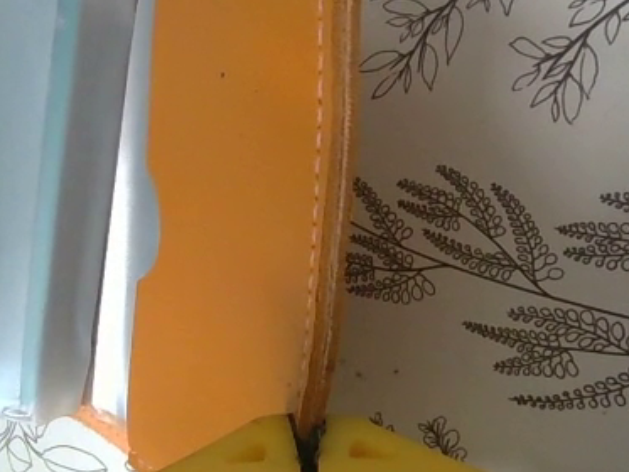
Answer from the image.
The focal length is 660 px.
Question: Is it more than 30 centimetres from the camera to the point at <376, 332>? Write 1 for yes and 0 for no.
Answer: 0

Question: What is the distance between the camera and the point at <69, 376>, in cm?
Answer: The point at <69, 376> sits about 13.7 centimetres away.

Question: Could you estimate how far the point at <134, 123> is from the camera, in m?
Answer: Estimated at 0.125 metres.

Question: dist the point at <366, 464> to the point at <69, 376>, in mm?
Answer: Best guess: 83 millimetres.

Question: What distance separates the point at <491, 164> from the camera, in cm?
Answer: It's about 10.6 centimetres away.

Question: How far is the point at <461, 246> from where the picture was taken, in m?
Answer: Around 0.110 metres.

